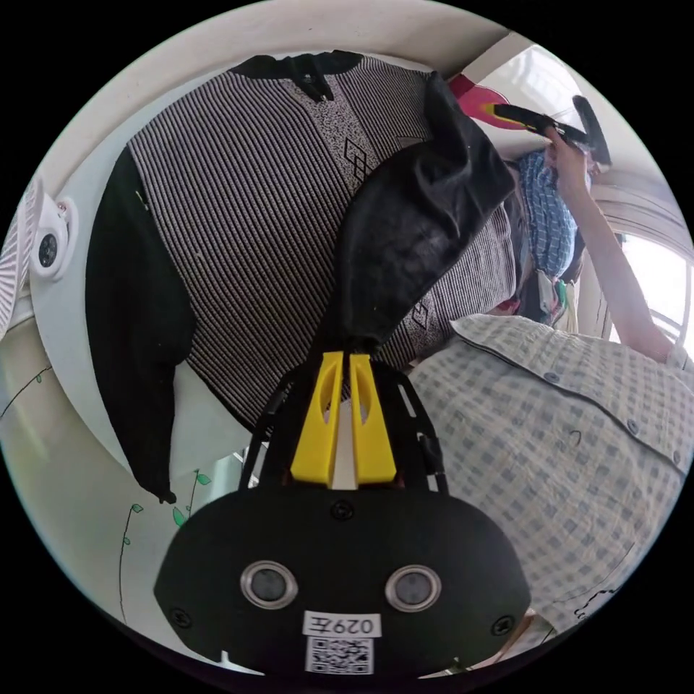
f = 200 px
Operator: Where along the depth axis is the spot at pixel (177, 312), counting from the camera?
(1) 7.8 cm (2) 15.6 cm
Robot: 2
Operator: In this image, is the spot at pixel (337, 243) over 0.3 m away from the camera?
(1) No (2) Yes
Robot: 1
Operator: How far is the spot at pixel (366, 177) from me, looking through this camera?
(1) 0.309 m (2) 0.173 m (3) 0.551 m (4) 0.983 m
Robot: 2
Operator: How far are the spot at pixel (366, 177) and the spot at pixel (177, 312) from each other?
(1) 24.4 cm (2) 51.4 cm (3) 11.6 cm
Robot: 1
